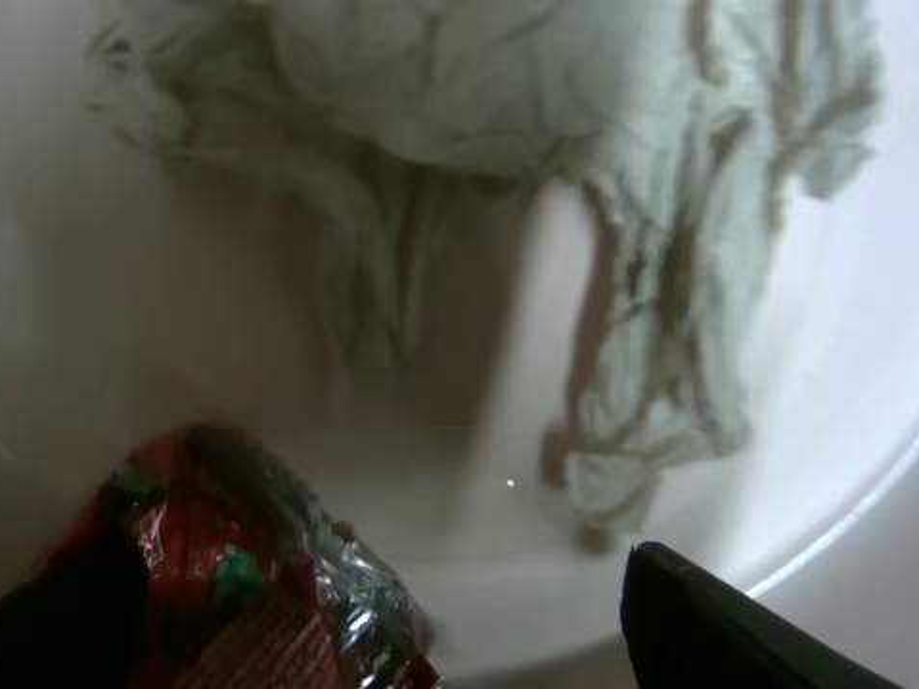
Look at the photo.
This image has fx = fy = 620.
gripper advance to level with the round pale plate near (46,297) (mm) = 6
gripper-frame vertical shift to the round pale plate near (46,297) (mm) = up: 42
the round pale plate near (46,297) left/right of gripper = left
